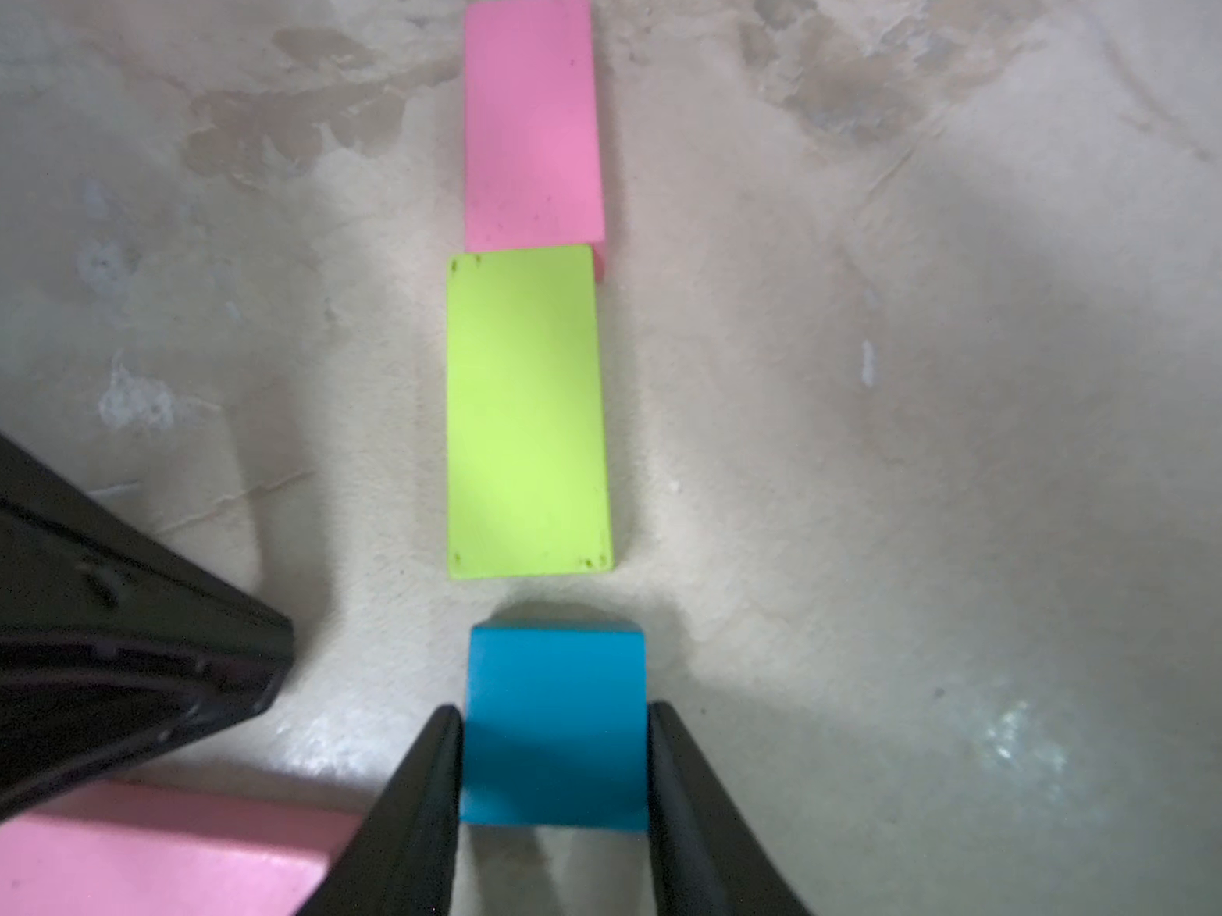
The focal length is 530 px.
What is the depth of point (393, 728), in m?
0.102
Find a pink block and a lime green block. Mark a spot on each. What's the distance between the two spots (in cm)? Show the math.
Pink block: pixel (527, 39), depth ≈ 11.7 cm
Lime green block: pixel (527, 465), depth ≈ 9.7 cm
Difference across the image ≈ 8.8 cm
Depth difference = 11.7 - 9.7 = 2.0 cm
Total distance = √(difference across the image² + depth difference²) = √(8.8² + 2.0²) = 9.0 cm
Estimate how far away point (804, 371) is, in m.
0.113
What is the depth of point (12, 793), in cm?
7.7
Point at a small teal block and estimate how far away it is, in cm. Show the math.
Position in the image: (553, 732)
Opposite edges: (464, 727), (646, 727)
Size in the image = 646 - 464 = 182 px
Real size ≈ 3.0 cm
Depth = focal length · real size / size in the image = 530 · 3.0 / 182 = 8.7 cm
